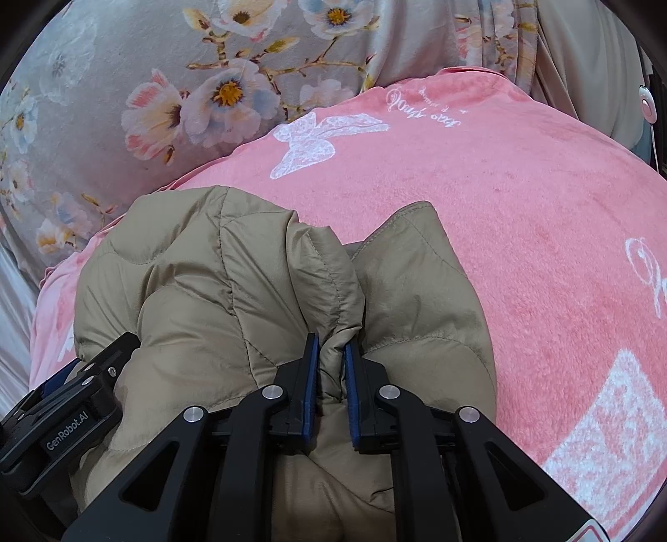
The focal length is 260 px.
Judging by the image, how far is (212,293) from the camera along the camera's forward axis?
11.3cm

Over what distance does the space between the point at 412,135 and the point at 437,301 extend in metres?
0.317

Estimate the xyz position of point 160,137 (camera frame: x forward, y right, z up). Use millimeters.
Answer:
(414, -391, 320)

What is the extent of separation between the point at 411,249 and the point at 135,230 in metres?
0.172

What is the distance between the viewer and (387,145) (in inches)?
12.54

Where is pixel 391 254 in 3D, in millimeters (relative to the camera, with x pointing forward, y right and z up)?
(123, 27, 12)

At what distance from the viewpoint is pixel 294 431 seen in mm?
61

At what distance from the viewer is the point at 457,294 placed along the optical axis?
0.336 feet

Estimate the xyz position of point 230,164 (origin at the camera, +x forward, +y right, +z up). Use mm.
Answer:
(469, -218, 242)

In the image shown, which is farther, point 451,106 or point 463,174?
point 451,106

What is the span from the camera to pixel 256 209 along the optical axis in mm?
133

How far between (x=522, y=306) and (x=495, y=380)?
0.180 feet

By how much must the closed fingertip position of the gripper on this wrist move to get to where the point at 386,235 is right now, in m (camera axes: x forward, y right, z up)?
(0.002, 0.025, 0.059)

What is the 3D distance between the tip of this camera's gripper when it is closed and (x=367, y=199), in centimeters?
16.0

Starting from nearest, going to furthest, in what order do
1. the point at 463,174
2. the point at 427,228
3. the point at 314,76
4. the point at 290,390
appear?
the point at 290,390, the point at 427,228, the point at 463,174, the point at 314,76

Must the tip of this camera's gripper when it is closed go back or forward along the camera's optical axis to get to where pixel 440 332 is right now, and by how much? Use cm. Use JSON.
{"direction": "back", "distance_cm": 2.9}

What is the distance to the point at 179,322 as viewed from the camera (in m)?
0.102

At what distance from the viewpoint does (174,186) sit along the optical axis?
20.74 inches

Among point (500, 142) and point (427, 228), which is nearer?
point (427, 228)

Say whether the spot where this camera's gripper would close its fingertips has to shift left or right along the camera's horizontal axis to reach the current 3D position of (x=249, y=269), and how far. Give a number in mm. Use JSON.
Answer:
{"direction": "left", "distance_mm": 41}

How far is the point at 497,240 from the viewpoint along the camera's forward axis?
0.153m

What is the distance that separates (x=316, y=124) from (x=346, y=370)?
519mm

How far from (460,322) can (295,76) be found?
610 mm

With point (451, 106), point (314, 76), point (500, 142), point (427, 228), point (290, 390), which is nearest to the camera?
point (290, 390)

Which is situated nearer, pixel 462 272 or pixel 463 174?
pixel 462 272

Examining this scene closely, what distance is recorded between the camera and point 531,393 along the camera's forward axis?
86 mm

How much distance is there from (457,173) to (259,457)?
0.271 meters
